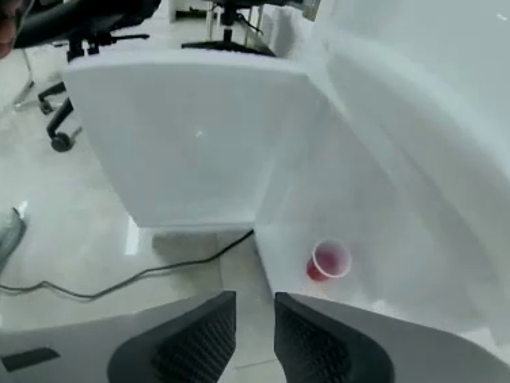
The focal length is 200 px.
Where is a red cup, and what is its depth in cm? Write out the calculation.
Location: (326, 262)
Edge pixels: (328, 239), (328, 280)
Span in the image = 280 - 239 = 41 px
Physical span ≈ 7.9 cm
Distance from the camera = focal length · physical span / span in the image = 200 · 7.9 / 41 = 38.5 cm
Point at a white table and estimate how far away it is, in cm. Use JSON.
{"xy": [197, 135], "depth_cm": 26.3}
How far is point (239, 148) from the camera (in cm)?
29.9
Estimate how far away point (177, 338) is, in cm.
6.3
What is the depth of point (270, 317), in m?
0.404
